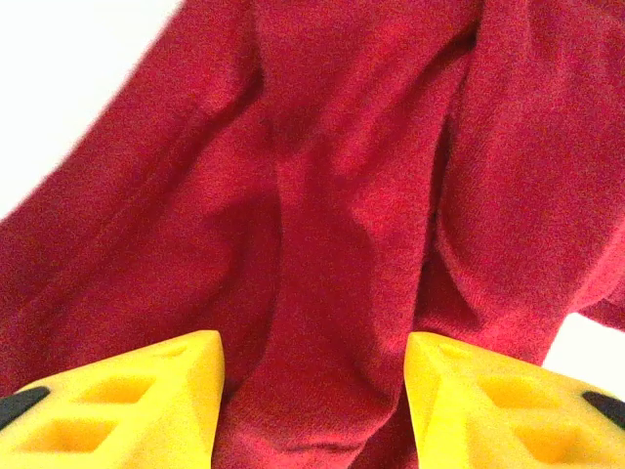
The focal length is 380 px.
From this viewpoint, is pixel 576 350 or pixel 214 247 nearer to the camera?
pixel 214 247

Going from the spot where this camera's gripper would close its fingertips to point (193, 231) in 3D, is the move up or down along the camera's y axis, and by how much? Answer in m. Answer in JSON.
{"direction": "up", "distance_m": 0.030}

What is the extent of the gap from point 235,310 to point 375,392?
0.045m

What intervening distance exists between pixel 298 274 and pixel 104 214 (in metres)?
0.056

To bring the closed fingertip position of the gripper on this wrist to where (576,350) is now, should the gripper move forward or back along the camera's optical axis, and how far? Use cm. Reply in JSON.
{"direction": "forward", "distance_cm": 7.2}

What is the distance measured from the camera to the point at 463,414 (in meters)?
0.061

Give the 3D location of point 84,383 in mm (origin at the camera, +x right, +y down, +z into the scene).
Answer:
(-40, 27, 67)

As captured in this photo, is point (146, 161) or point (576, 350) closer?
point (146, 161)

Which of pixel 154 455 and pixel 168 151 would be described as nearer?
pixel 154 455

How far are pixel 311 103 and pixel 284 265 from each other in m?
0.045

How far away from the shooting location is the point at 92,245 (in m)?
0.103

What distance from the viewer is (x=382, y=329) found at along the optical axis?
0.331 feet

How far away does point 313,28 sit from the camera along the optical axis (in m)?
0.098

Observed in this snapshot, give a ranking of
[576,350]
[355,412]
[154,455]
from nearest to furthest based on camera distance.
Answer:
[154,455] < [355,412] < [576,350]

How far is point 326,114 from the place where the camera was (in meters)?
0.101

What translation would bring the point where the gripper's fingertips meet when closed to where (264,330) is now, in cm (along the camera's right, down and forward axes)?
(-1.4, -0.2, 1.5)

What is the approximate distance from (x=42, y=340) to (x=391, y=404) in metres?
0.095

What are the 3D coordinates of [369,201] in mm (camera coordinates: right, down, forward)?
(15, -8, 100)

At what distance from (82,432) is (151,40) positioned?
0.101 m

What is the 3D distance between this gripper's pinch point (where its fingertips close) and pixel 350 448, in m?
0.030

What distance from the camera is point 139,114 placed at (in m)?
0.105

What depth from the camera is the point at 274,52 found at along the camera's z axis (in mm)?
98

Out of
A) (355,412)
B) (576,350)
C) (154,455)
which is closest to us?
(154,455)

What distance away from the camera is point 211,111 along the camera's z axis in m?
0.107

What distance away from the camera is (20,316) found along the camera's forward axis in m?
0.099

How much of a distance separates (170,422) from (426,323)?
0.072m

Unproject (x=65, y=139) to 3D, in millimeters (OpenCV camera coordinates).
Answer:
(-68, -26, 105)
